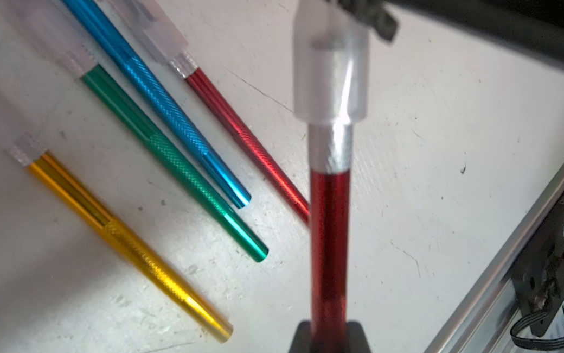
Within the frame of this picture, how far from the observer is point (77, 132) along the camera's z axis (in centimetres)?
12.9

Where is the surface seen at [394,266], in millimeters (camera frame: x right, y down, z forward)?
(66, 48, 209)

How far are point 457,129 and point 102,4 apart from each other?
20.1 centimetres

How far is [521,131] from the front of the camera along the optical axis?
0.853ft

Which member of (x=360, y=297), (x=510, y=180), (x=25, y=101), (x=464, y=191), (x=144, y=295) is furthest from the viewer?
(x=510, y=180)

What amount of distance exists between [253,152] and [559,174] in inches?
11.58

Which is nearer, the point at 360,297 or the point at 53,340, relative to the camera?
the point at 53,340

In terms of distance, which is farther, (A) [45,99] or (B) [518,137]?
(B) [518,137]

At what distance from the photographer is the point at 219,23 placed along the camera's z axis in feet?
0.475

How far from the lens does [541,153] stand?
27.7 centimetres

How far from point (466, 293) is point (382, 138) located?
5.18 inches

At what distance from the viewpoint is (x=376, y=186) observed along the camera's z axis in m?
0.195

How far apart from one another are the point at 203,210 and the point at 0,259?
0.062 meters

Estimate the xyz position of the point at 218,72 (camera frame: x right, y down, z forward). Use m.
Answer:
(-0.024, -0.040, 0.147)

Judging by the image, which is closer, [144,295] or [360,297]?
[144,295]

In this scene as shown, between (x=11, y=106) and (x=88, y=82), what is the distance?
2.1cm

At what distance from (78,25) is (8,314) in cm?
8.7

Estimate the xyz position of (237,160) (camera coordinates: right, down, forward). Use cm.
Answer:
(-1.8, -0.7, 15.6)

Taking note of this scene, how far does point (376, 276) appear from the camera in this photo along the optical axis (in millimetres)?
202

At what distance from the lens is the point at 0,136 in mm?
117

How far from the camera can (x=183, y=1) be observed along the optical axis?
13.7 cm

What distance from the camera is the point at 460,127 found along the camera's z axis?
22.3cm

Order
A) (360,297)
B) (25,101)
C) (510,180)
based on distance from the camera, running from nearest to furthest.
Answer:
(25,101) → (360,297) → (510,180)
